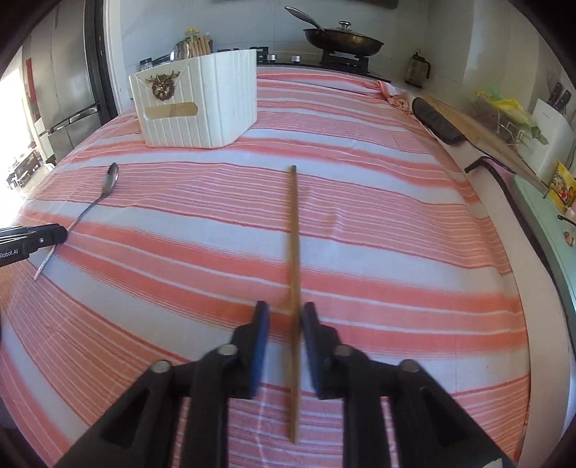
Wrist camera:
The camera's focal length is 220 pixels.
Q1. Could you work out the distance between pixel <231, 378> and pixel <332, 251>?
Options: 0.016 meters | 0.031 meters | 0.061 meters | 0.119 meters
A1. 0.119 meters

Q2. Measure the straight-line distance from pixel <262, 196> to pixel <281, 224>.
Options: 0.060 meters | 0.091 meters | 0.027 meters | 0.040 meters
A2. 0.040 meters

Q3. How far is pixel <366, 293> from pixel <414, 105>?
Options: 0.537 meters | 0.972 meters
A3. 0.537 meters

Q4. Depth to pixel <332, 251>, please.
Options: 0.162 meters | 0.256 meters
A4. 0.162 meters

